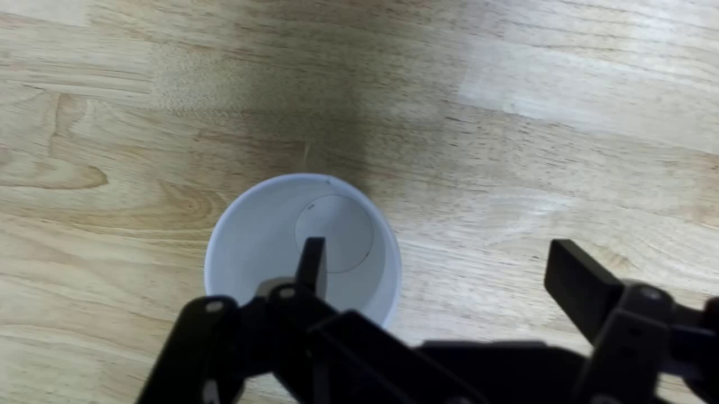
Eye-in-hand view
Judging from the image, how far is the spot at x=595, y=246 from the spot at x=344, y=207 in centimetres? Digits only.
Answer:
19.1
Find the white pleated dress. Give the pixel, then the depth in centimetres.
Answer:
can't see any white pleated dress
What's the distance to the spot at x=201, y=139 from the camera position in centimetres? Digits only.
Answer:
31.5
